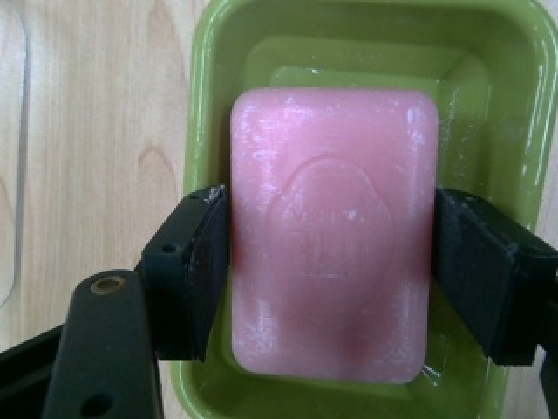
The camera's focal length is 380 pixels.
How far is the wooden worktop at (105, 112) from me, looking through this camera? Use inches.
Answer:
5.6 inches
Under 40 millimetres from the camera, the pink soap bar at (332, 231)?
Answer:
nope
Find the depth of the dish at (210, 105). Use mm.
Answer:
101 millimetres
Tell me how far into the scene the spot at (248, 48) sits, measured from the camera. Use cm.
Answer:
10.7 centimetres
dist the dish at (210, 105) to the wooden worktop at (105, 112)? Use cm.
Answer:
6.4 centimetres
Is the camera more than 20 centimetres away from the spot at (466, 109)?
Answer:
nope
